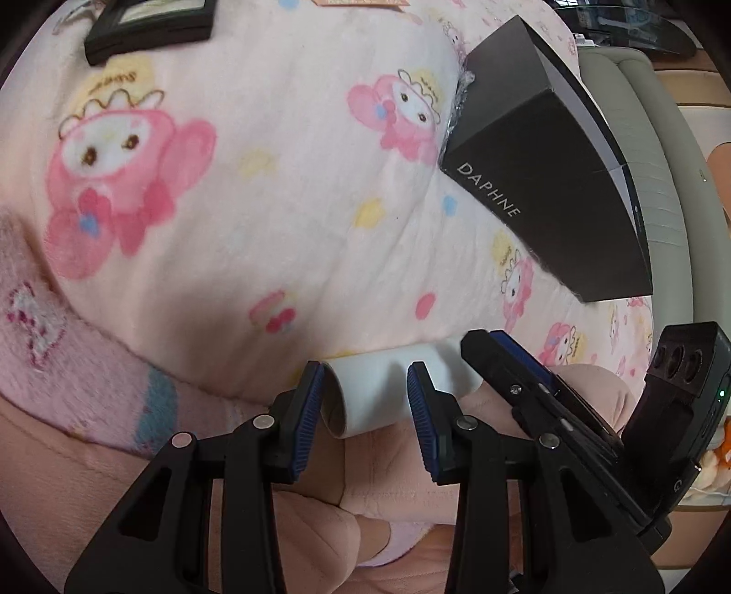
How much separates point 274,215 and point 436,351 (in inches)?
4.60

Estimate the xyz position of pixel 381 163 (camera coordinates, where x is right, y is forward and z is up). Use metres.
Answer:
(0.010, 0.145, 0.076)

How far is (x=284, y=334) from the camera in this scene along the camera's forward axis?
0.13 m

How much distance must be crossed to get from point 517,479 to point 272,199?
0.457 feet

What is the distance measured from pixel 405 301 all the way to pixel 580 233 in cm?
18.9

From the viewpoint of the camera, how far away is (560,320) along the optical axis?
11.08 inches

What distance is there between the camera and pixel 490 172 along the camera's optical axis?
186mm

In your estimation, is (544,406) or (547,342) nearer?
(544,406)

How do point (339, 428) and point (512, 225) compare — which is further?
point (512, 225)

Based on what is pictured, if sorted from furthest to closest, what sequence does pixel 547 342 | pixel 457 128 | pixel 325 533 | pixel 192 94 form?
pixel 547 342 > pixel 457 128 > pixel 325 533 > pixel 192 94

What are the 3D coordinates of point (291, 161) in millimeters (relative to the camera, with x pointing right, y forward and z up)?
(-33, 115, 62)

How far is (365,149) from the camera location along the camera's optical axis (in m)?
0.14

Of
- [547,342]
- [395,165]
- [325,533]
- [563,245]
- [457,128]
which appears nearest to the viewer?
[325,533]

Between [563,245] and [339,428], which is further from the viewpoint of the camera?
[563,245]

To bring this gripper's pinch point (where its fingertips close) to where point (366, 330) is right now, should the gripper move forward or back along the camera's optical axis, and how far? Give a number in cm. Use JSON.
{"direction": "forward", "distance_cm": 2.9}

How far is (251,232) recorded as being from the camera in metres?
0.11

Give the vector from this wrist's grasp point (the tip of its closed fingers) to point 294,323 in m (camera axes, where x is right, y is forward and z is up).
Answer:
(-0.034, 0.004, 0.022)

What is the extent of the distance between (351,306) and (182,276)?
0.285 ft

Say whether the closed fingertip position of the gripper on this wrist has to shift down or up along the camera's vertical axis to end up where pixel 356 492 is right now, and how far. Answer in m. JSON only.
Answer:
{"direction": "down", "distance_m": 0.080}

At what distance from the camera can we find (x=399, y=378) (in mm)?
144

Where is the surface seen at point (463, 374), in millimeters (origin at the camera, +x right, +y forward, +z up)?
(62, 161, -47)

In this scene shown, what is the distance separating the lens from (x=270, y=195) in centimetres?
11.2

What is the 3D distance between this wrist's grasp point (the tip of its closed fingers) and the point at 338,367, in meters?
0.01

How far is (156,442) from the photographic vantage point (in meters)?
0.08

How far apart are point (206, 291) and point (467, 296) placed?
175 millimetres

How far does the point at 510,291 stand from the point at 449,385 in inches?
5.32

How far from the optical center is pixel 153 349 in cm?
9.8
